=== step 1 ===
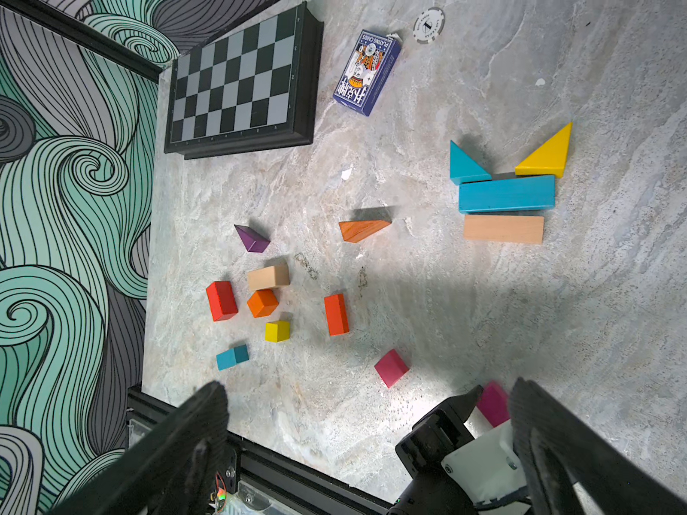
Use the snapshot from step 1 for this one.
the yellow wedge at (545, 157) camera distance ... 26.4 cm
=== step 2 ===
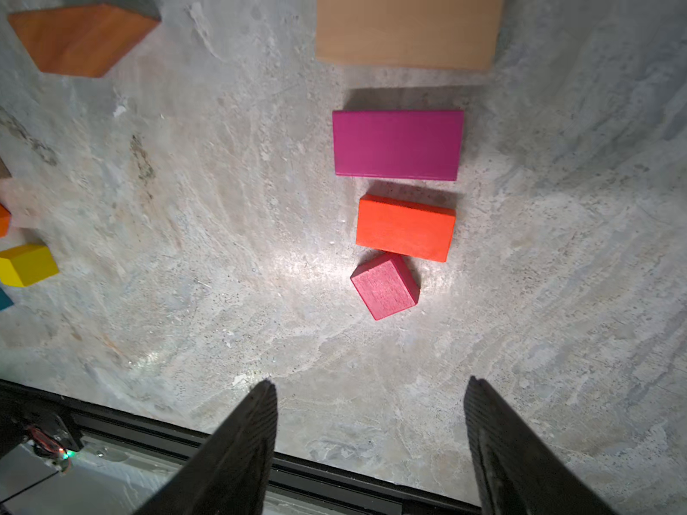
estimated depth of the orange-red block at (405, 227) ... 15.0 cm
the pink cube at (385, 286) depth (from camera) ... 16.6 cm
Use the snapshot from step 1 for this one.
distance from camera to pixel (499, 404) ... 28.5 cm
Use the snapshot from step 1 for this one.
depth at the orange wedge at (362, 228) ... 35.7 cm
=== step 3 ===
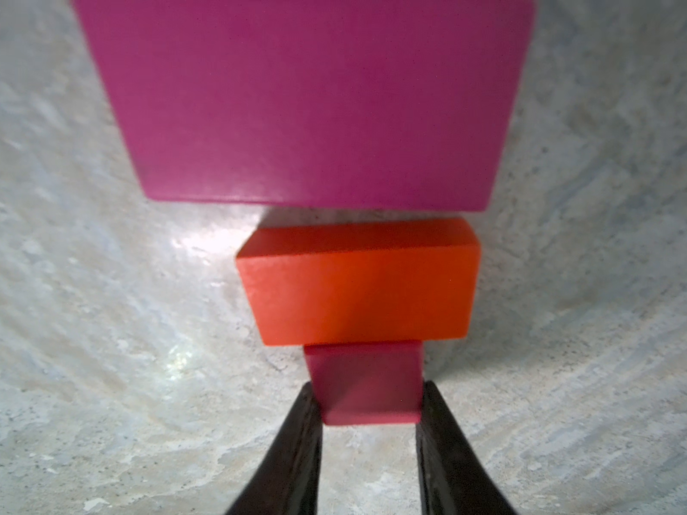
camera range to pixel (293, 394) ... 10.4 cm
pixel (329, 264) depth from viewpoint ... 6.3 cm
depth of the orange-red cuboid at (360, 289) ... 6.6 cm
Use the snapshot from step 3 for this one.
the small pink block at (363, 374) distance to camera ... 7.9 cm
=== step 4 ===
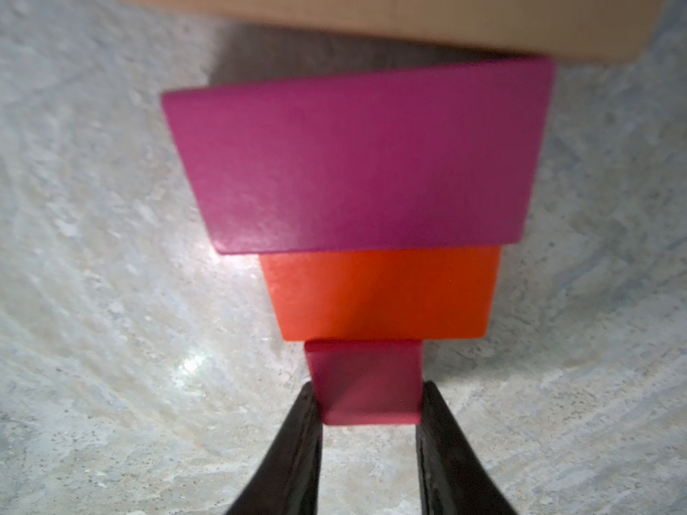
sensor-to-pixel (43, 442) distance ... 13.0 cm
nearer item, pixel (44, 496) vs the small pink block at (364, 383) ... The small pink block at (364, 383)
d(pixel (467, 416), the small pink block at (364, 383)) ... 5.1 cm
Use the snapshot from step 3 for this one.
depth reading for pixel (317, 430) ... 8.6 cm
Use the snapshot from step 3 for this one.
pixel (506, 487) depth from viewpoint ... 13.3 cm
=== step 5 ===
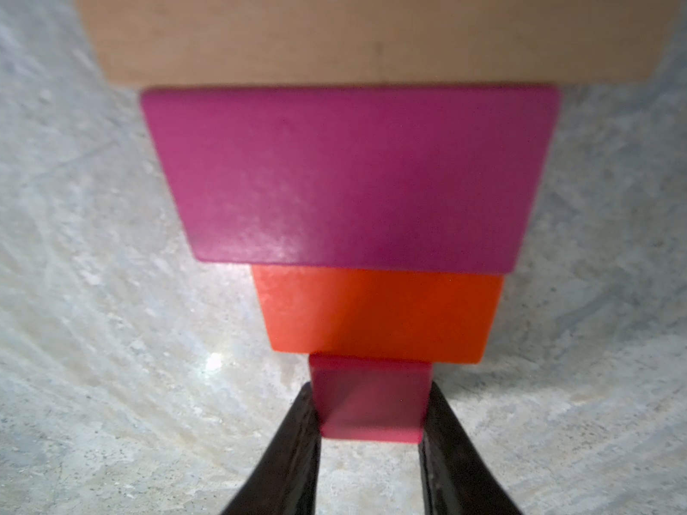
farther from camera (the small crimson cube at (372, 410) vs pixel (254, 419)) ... Pixel (254, 419)
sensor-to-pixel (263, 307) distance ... 7.2 cm
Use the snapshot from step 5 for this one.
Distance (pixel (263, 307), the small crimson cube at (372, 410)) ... 4.1 cm
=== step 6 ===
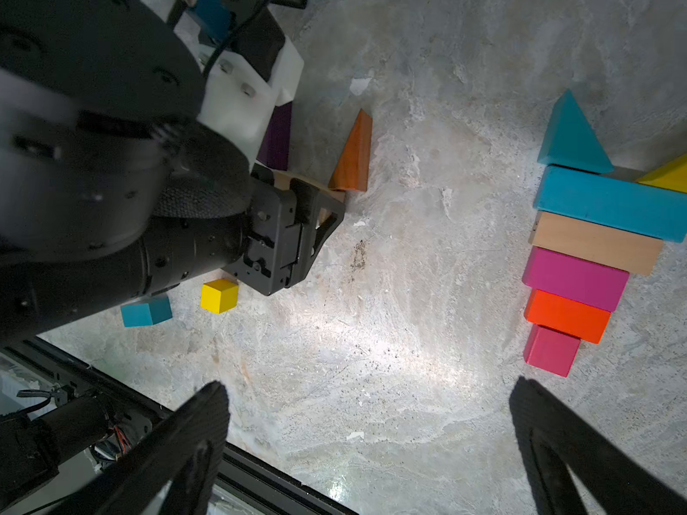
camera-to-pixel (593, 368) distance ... 21.2 cm
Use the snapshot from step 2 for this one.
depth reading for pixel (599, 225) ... 13.3 cm
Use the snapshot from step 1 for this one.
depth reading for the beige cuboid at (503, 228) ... 28.6 cm
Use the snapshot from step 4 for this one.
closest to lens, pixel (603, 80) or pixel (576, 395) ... Pixel (603, 80)
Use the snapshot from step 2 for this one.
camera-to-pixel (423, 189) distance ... 15.2 cm
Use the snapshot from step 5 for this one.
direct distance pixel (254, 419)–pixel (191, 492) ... 6.9 cm
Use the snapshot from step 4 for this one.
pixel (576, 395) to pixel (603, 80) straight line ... 9.3 cm
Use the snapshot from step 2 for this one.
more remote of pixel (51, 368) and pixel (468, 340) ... Pixel (51, 368)
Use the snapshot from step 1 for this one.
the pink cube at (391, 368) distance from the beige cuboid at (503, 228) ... 19.2 cm
